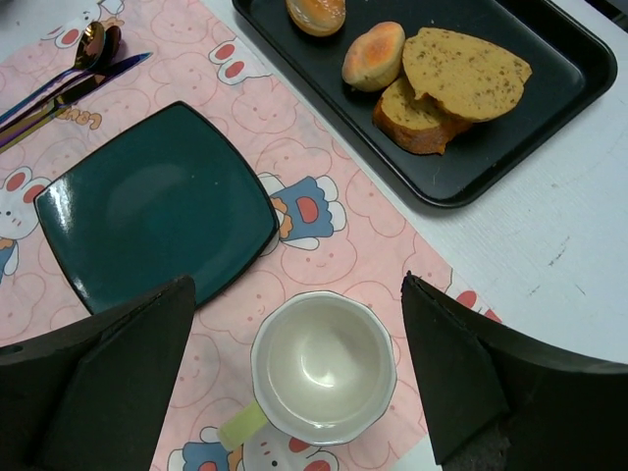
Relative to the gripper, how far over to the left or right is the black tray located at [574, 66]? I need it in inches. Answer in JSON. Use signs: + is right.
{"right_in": 10.3}
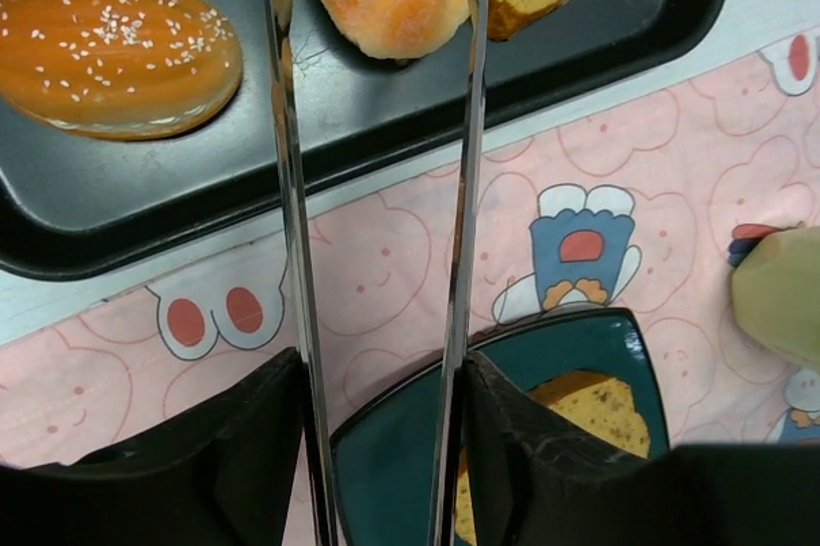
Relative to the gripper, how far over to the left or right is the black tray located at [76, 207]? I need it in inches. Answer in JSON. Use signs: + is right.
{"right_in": -5.0}
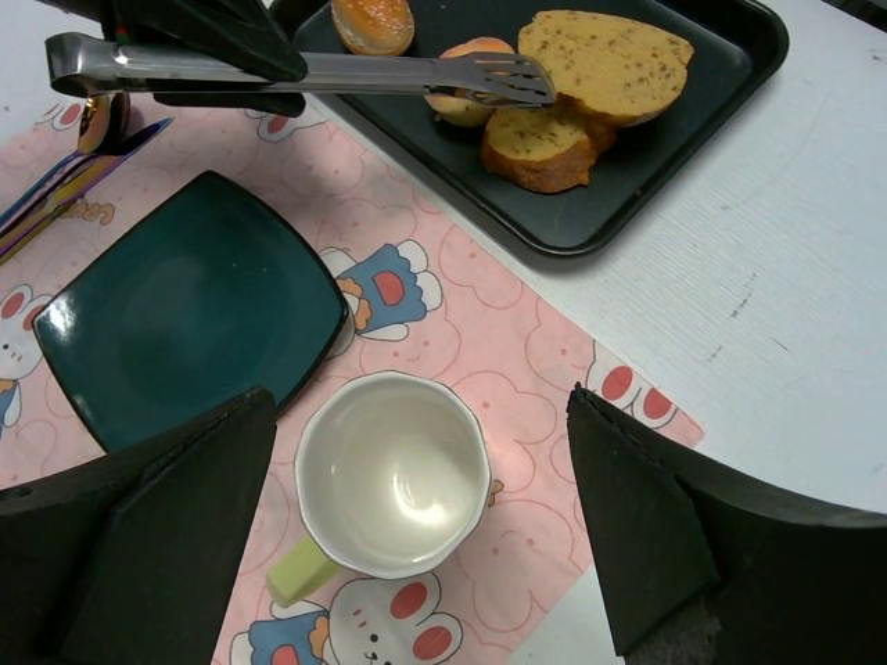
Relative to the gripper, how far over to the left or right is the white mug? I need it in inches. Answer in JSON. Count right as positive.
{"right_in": -0.9}
